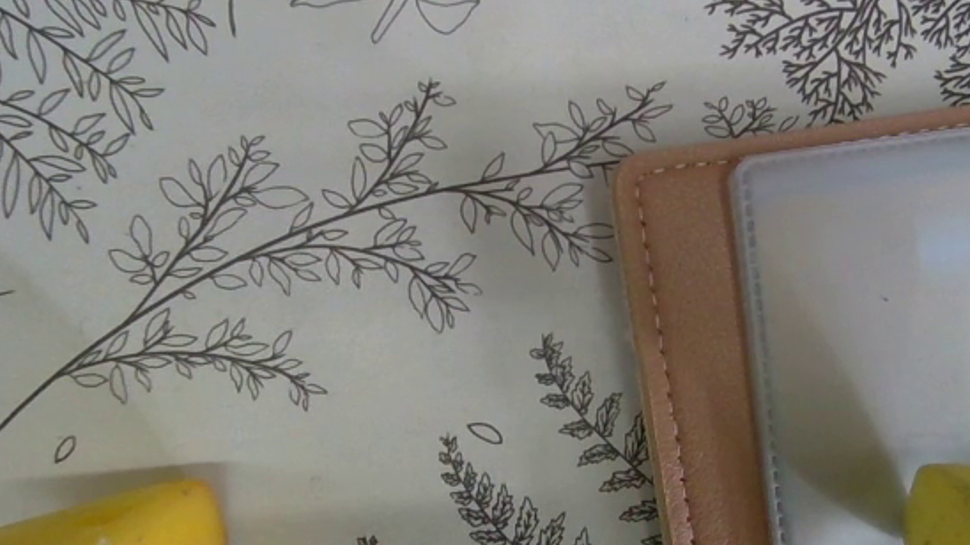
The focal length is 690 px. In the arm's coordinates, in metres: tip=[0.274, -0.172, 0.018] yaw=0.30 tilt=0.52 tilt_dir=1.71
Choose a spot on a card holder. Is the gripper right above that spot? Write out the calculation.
Card holder: at (689, 229)
Where the gripper would land: (557, 497)
Error right in the image ≈ 0.019 m
Error up in the image ≈ 0.038 m
Image right, in the arm's axes = (cos(yaw), sin(yaw)) = (cos(0.30), sin(0.30)) = (0.955, 0.296)
Image up, in the arm's axes = (-sin(yaw), cos(yaw)) = (-0.296, 0.955)
Move = error right · image right + error up · image up = 0.019 · (0.955, 0.296) + 0.038 · (-0.296, 0.955) = (0.007, 0.042) m
Target = tip + move = (0.274, -0.172) + (0.007, 0.042) = (0.281, -0.130) m
Length of the move = √(0.007² + 0.042²) = 0.043 m
Lined up (within 0.02 m)? 0.043 ≥ 0.02, so no
